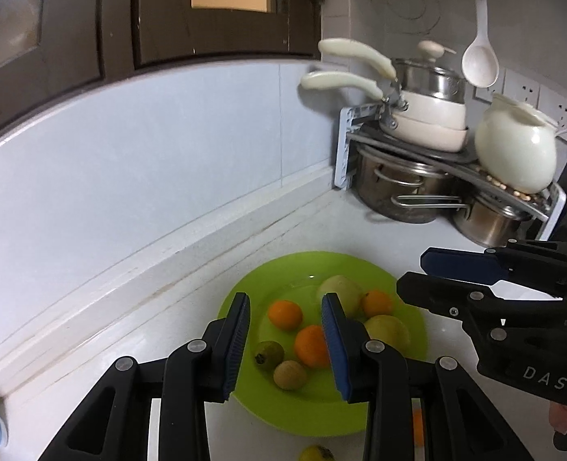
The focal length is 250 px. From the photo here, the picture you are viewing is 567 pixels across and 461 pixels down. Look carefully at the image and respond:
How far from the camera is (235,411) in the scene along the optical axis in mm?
178

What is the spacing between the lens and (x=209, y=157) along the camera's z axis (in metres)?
0.28

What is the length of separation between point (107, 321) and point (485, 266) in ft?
1.21

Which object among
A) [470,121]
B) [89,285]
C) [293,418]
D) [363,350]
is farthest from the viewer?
[470,121]

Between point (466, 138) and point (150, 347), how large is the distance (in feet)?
1.77

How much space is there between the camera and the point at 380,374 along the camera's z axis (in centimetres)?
6.2

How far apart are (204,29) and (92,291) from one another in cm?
36.0

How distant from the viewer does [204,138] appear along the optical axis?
0.27m

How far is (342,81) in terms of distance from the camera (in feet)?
1.00

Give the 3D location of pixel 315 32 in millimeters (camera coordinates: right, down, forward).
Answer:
(61, -387, 372)

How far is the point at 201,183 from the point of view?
0.29 m

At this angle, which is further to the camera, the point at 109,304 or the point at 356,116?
the point at 356,116

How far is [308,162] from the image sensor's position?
1.401 feet

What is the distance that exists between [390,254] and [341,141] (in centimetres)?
21.2

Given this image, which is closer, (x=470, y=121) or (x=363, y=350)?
(x=363, y=350)

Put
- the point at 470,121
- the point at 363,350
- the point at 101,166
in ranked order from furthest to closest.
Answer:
1. the point at 470,121
2. the point at 101,166
3. the point at 363,350

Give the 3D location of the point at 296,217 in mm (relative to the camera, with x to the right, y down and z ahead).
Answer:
(22, -21, 414)

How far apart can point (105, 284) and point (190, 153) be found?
0.18m

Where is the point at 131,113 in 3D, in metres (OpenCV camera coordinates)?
(-0.147, -0.114, 0.190)

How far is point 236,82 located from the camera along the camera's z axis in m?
0.26

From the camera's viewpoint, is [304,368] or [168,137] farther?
[168,137]

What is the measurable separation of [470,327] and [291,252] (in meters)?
0.28

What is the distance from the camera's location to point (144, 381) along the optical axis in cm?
6.0
